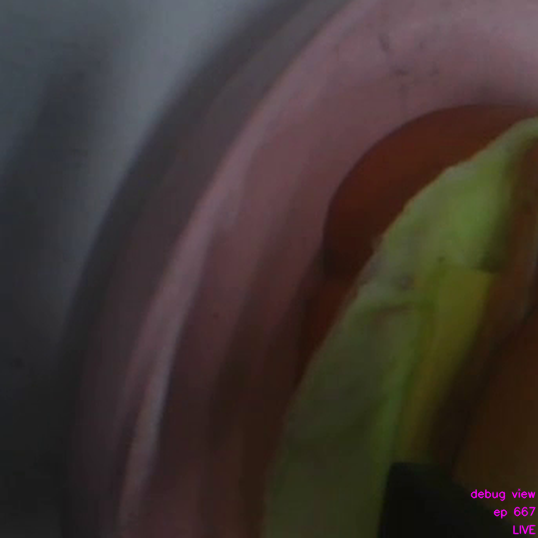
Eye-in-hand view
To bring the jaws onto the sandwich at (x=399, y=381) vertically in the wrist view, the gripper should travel 0.011 m up.
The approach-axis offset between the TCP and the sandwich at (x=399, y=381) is 0.027 m.
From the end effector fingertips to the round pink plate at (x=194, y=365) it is 0.033 m.
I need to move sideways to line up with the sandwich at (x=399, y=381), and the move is 0.043 m to the right.
